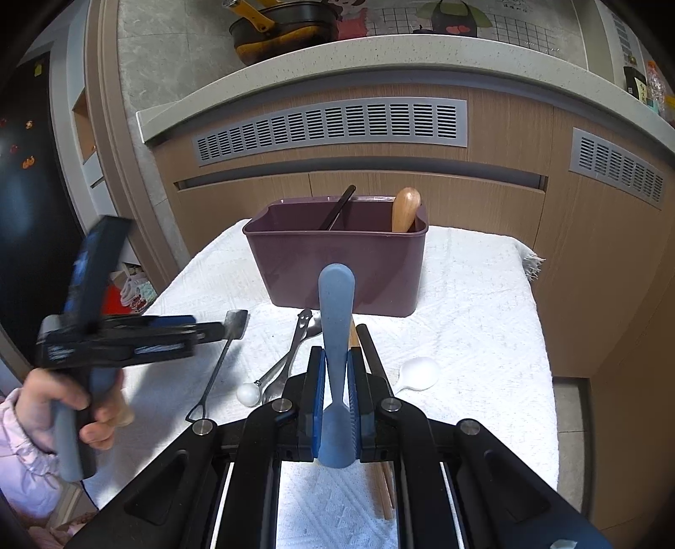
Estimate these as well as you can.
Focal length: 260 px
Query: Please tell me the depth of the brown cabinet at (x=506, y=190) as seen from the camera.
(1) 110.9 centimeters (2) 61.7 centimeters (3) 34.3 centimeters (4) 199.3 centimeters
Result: (3)
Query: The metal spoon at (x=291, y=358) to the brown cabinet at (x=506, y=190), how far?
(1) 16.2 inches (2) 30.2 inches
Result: (1)
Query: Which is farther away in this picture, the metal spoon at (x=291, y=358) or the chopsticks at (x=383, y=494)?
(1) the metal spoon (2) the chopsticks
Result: (1)
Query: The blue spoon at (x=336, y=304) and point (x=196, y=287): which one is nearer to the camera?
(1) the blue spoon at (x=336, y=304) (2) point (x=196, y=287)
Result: (1)
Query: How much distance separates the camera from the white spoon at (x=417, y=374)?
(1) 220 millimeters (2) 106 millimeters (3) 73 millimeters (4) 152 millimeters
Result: (1)
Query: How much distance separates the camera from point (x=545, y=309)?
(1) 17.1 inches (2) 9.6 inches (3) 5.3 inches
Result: (1)
